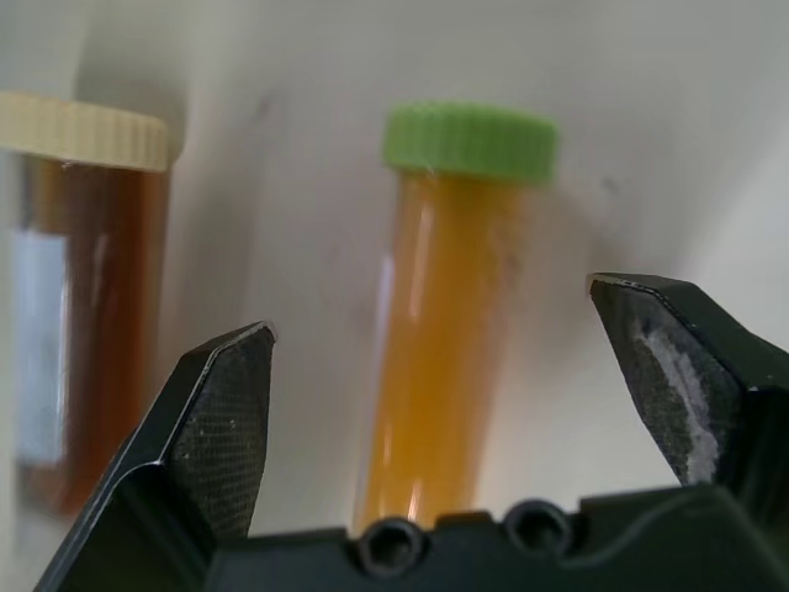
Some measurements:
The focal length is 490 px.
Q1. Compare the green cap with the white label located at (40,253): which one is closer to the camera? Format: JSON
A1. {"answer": "green cap"}

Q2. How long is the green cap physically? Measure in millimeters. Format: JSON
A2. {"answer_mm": 32}

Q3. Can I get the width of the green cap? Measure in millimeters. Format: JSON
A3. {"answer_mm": 12}

